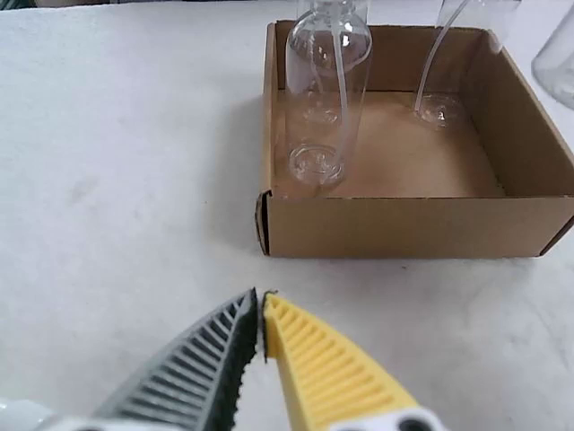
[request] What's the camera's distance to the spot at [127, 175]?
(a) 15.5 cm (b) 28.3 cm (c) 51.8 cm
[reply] (b) 28.3 cm
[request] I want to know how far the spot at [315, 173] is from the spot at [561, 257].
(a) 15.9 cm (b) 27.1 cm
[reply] (a) 15.9 cm
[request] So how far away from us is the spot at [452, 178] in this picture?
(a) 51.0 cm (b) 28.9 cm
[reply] (b) 28.9 cm
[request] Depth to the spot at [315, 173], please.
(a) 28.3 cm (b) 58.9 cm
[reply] (a) 28.3 cm
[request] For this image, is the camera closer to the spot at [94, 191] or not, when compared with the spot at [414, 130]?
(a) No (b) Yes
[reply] (b) Yes
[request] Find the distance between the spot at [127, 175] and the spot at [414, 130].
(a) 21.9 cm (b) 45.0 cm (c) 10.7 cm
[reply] (a) 21.9 cm
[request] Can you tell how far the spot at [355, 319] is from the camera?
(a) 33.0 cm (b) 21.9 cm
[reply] (b) 21.9 cm
